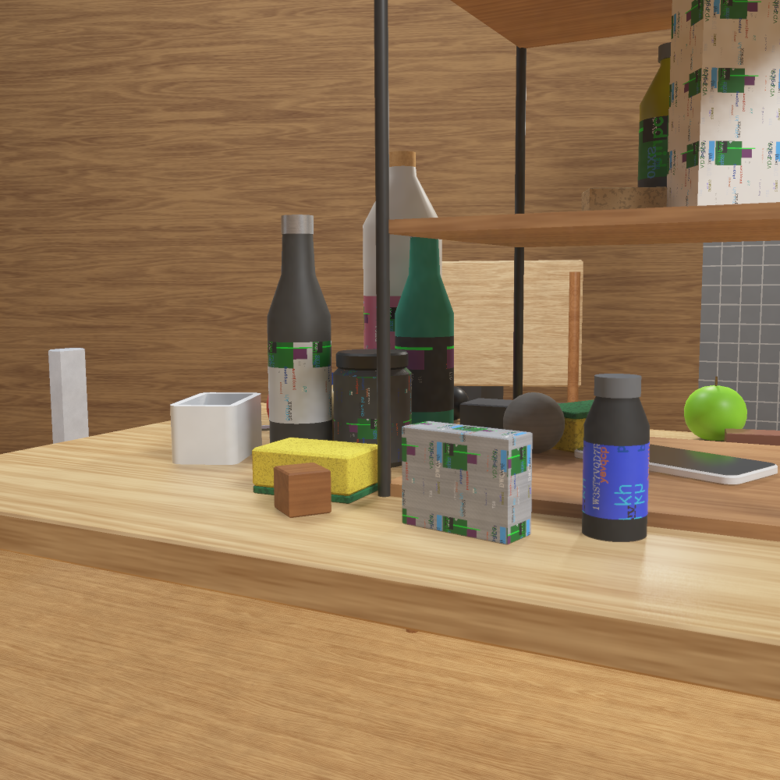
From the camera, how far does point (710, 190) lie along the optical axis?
2.325ft

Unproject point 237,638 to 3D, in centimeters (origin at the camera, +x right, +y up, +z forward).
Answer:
(-34.4, -56.0, 200.9)

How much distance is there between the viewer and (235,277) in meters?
3.593

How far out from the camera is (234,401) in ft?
3.048

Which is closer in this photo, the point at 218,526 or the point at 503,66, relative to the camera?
the point at 218,526

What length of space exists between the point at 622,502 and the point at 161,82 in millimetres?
3404

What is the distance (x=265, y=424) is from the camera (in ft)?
3.535

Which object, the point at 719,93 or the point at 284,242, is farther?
the point at 284,242

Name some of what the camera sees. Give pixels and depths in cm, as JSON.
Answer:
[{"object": "bottle", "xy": [299, 342], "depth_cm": 81.4}, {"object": "jar", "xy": [363, 398], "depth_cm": 79.9}]

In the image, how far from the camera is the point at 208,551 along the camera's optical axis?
573mm

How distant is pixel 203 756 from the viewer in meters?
1.503

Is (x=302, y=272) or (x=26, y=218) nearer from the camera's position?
(x=302, y=272)

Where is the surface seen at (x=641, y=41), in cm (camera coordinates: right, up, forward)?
(92.8, 128.5, 328.7)

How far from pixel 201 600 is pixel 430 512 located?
178.1 cm

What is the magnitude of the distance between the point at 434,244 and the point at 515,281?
0.386ft

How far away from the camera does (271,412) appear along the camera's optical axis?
32.94 inches

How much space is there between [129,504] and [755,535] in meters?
0.451

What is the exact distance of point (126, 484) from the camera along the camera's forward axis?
754 mm
